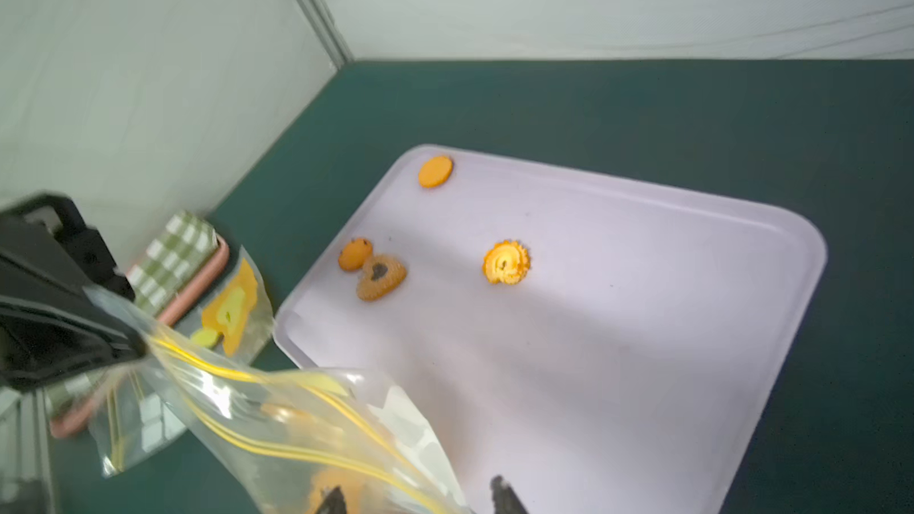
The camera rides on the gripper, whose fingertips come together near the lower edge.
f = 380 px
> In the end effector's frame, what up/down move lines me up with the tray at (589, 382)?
Go 0.07 m down.
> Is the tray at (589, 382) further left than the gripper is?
No
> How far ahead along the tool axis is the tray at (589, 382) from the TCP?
Estimated 0.14 m.
